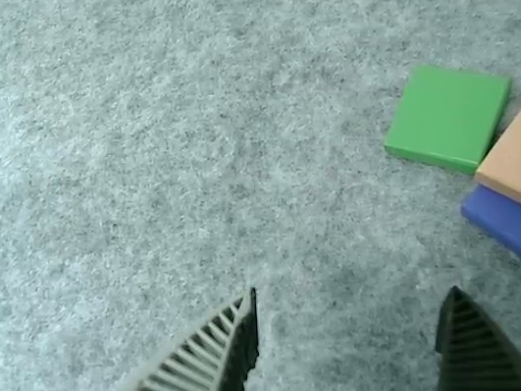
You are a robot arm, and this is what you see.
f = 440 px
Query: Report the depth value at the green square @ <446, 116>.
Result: 16.3 cm.
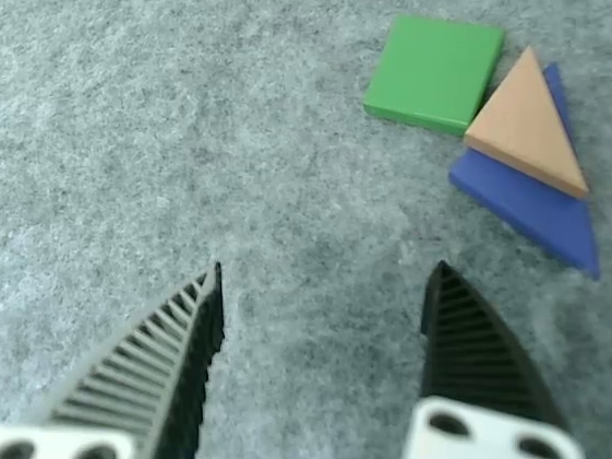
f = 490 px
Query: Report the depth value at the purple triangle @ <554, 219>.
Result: 13.8 cm.
